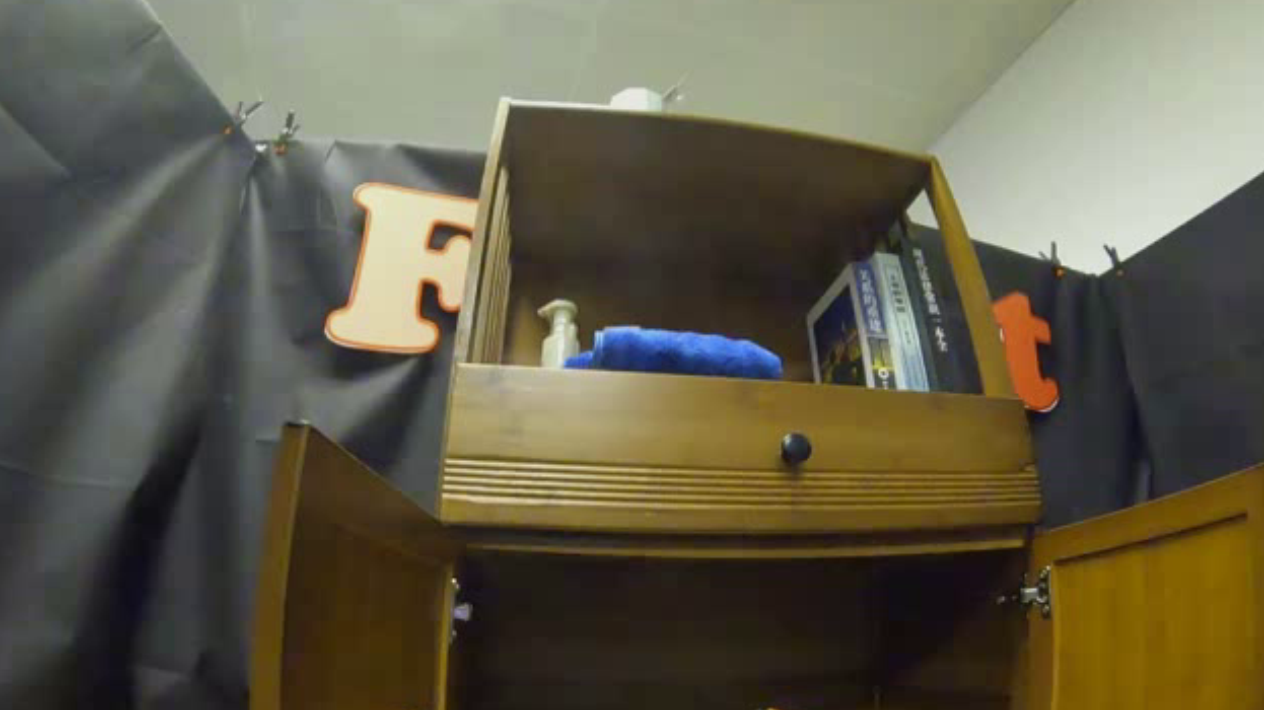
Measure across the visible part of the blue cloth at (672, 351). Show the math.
Real size ≈ 17.1 cm
Opposite edges: (594, 347), (778, 357)
Size in the image = √((778 − 594)² + (357 − 347)²) = 184 px
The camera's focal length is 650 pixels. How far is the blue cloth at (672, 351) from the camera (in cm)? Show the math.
Depth = focal length × real size / size in the image = 650 × 17.1 / 184 = 60.4 cm
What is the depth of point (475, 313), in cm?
56.9
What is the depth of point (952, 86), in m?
1.99
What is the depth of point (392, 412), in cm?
88.8
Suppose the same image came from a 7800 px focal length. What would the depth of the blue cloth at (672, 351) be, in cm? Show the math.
Depth = focal length × real size / size in the image = 7800 × 17.1 / 184 = 724.9 cm
